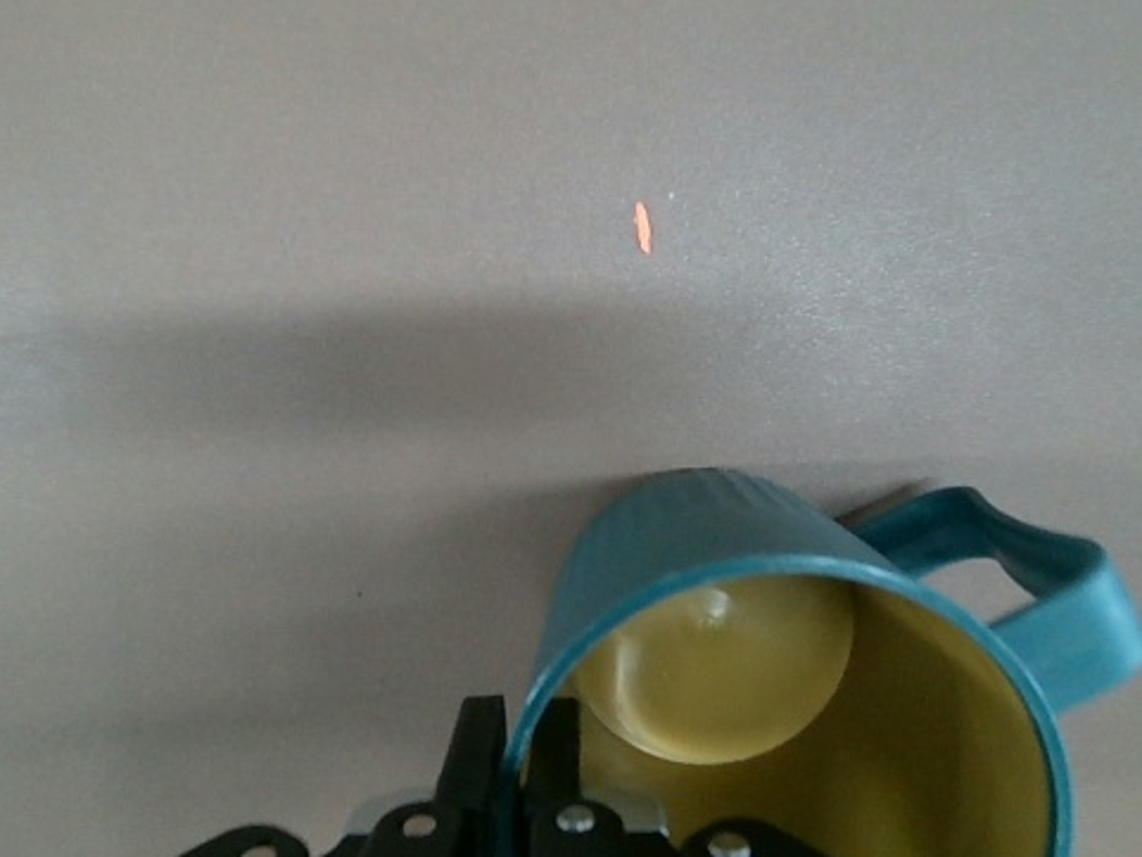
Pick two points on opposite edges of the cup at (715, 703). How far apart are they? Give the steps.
True size ≈ 7.6 cm
Edge pixels: (529, 689), (1057, 729)
Apparent size = √((1057 - 529)² + (729 - 689)²) = 530 px
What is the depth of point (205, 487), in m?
0.22
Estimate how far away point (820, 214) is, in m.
0.21
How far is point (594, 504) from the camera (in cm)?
22.0
